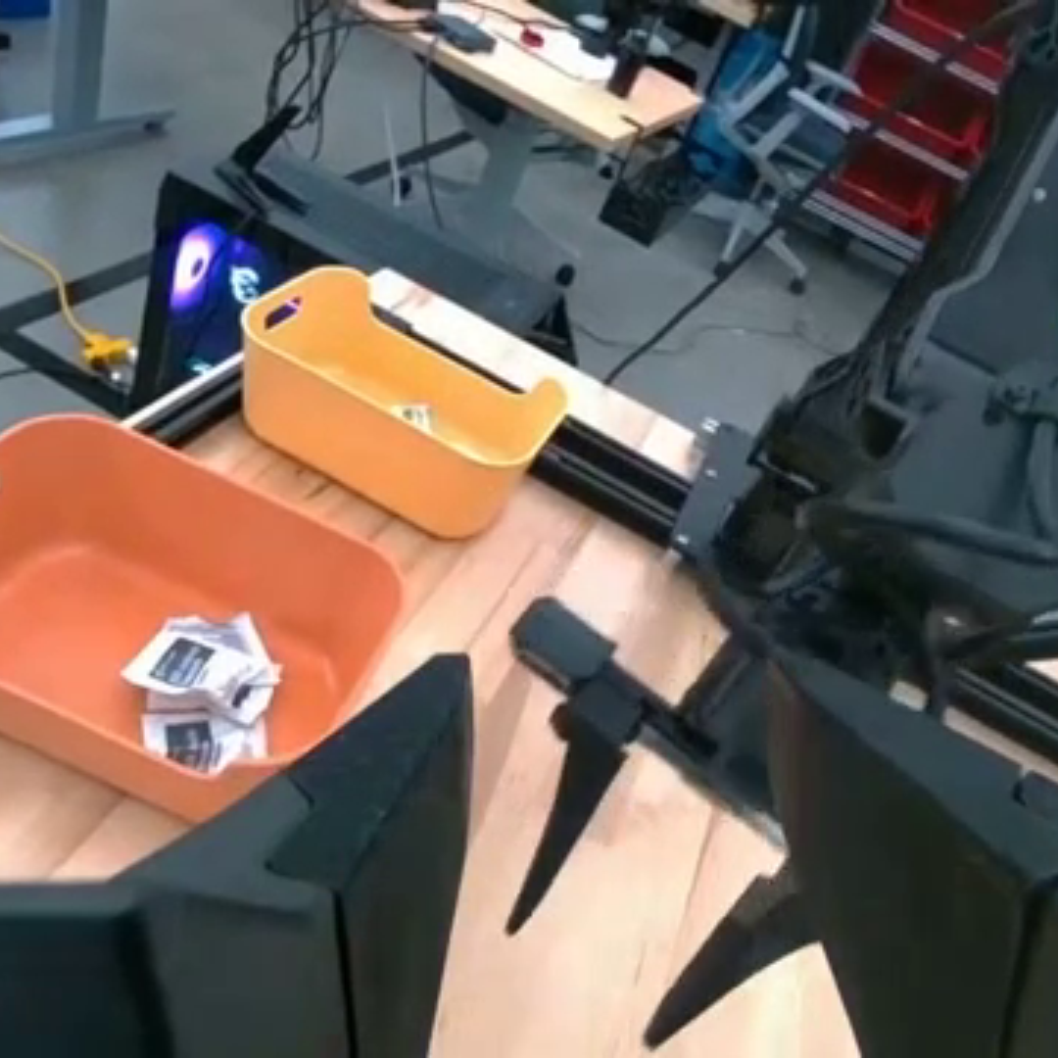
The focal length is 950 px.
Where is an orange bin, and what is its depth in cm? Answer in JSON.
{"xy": [77, 539], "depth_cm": 49.0}
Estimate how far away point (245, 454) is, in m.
0.61
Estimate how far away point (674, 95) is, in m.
2.09
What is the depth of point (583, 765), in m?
0.32
